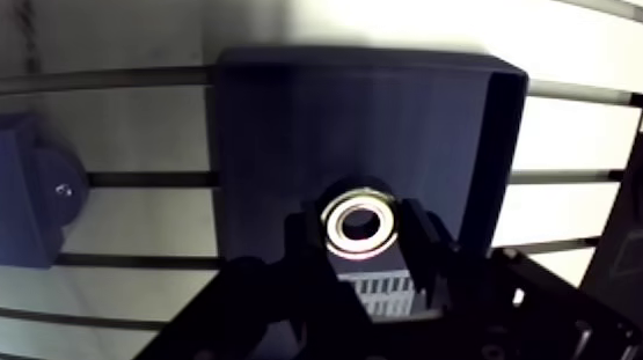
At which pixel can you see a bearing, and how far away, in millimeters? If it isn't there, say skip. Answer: <359, 223>, 187mm
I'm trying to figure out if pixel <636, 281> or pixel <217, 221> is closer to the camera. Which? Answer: Pixel <217, 221>
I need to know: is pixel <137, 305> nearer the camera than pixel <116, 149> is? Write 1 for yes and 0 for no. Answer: 0
